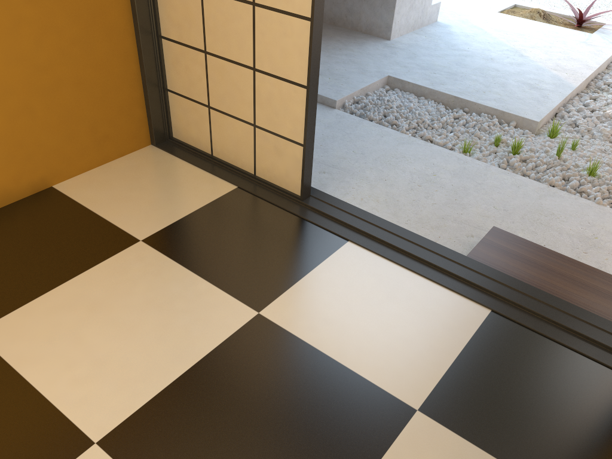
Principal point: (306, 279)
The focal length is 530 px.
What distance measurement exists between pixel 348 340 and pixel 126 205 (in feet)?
4.09

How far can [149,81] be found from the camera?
8.69ft

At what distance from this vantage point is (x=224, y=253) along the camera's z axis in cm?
220

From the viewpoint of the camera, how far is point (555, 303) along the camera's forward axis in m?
2.07

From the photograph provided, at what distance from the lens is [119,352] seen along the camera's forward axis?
1765 mm

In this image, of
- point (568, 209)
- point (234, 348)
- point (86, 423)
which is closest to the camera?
point (86, 423)

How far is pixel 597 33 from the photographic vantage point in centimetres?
538

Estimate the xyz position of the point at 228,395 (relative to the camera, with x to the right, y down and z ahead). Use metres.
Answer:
(-0.25, 0.36, 1.66)

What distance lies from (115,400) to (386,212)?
1.67 meters

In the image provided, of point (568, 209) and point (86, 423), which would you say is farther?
point (568, 209)

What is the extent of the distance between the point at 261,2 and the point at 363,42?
2858mm

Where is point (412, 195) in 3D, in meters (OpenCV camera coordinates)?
(0.58, -0.46, 2.88)

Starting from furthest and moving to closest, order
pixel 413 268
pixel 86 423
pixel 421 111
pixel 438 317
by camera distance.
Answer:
1. pixel 421 111
2. pixel 413 268
3. pixel 438 317
4. pixel 86 423

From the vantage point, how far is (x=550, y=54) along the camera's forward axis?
4.76 metres

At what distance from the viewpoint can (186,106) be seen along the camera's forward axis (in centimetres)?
270

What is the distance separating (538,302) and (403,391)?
732 millimetres

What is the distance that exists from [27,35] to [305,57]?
1.12m

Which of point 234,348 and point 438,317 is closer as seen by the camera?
point 234,348

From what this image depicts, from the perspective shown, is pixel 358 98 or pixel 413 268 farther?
pixel 358 98

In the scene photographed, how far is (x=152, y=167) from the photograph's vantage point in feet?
8.83

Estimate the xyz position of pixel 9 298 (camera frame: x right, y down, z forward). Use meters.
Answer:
(-1.08, 0.07, 1.92)

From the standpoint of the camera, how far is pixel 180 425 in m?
1.57

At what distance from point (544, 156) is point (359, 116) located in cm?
125
